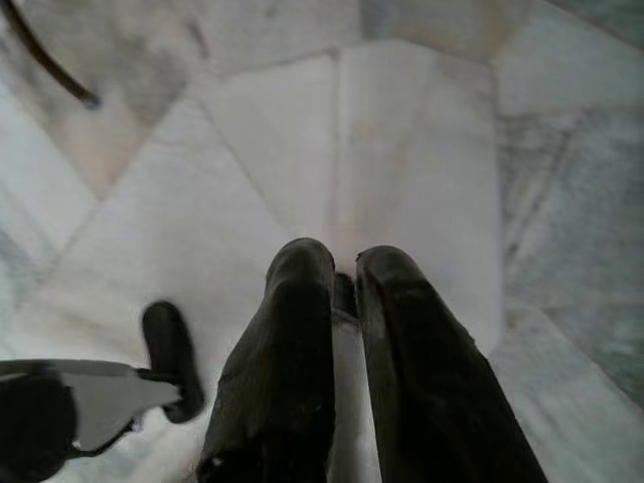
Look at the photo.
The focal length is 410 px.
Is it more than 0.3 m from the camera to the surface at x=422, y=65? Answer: Yes
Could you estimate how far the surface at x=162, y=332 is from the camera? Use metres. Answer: About 0.630 m
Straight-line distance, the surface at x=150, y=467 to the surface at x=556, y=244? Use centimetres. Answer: About 75.8 cm
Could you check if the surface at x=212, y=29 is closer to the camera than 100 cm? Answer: Yes
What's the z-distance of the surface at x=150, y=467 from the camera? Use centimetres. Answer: About 67.7 cm
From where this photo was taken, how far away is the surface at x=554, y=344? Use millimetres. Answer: About 623 mm
